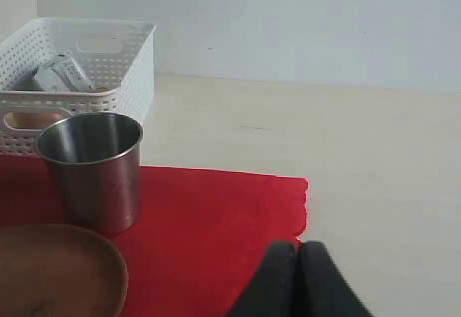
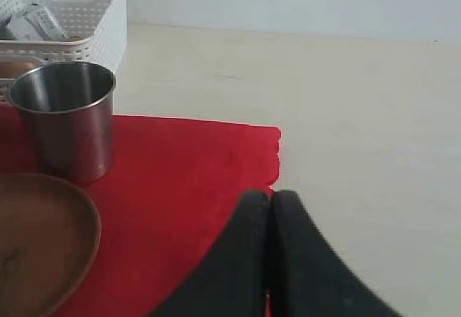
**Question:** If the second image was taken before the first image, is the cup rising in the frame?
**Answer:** no

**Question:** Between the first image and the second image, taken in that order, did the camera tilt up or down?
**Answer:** down

